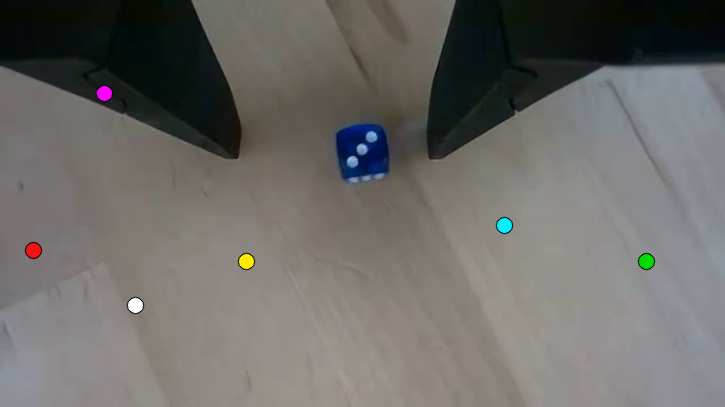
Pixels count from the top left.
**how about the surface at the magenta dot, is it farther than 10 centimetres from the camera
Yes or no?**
no

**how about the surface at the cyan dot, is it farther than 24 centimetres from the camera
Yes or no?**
no

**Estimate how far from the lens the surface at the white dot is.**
about 10.3 centimetres

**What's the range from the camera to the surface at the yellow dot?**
about 10.4 centimetres

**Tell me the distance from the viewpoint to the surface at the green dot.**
about 10.4 centimetres

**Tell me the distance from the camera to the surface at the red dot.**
about 10.4 centimetres

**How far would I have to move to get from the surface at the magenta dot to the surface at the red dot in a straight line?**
about 6.7 centimetres

